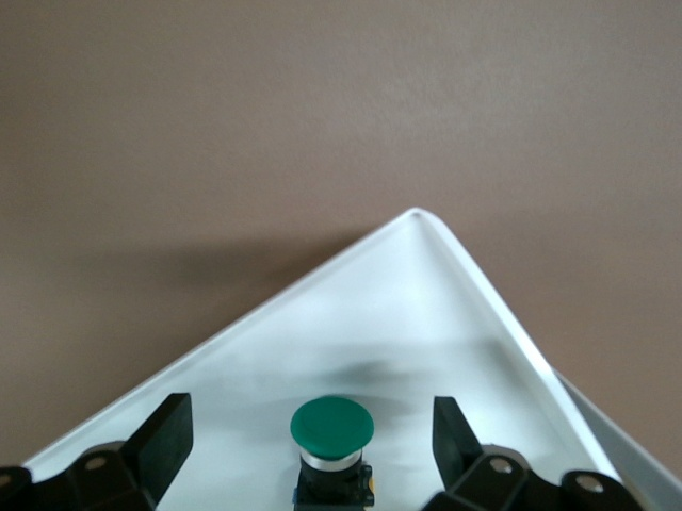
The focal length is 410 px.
The spot at 281,380 vs the spot at 269,230, which is nearer the lens? Tell me briefly.
The closer one is the spot at 281,380.

How far apart, point to point, are the spot at 645,27 and the spot at 158,120? A rough figure will do. Tell me briefly.
Estimated: 31 centimetres.

From this vantage point, how far off is the spot at 257,109? A rough figure will do. Tell me briefly.
26 centimetres, roughly.

How much distance lies between the spot at 26,412 and the spot at 269,230, point to point? A rough figure will do. Tell me briefly.
They're about 23 centimetres apart.

Determine whether the spot at 26,412 is positioned at a distance of less than 15 centimetres from the camera.
No.

what depth is the spot at 58,278 at
A rough figure will do. Tell me briefly.
28 centimetres or so.

